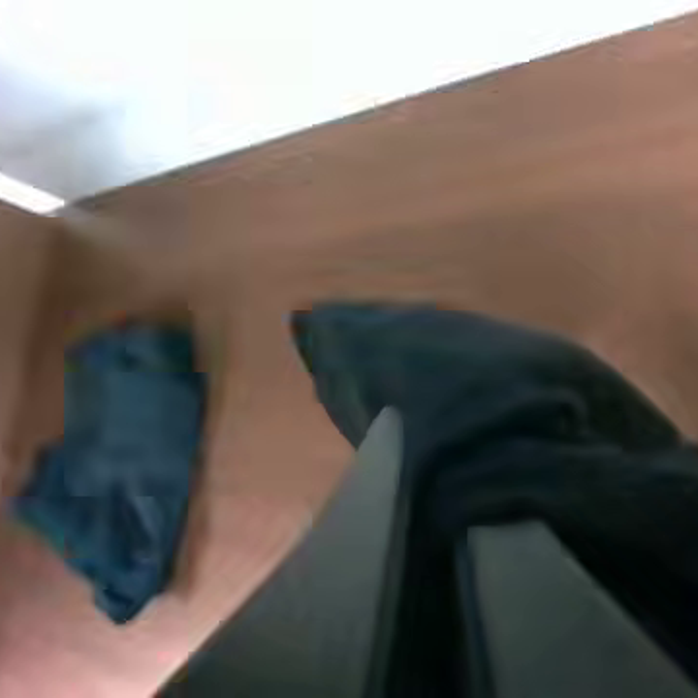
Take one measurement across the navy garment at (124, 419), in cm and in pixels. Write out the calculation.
True size ≈ 29.1 cm
Endpoints: (83, 574), (149, 327)
Size in pixels = √((149 − 83)² + (574 − 327)²) = 256 px
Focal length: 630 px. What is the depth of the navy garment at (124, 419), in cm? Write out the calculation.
Depth = focal length × true size / size in pixels = 630 × 29.1 / 256 = 71.6 cm
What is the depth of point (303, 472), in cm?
61.9
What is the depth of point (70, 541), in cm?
74.4
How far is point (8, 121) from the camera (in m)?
0.722
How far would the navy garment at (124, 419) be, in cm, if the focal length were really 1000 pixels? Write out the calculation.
Depth = focal length × true size / size in pixels = 1000 × 29.1 / 256 = 113.7 cm
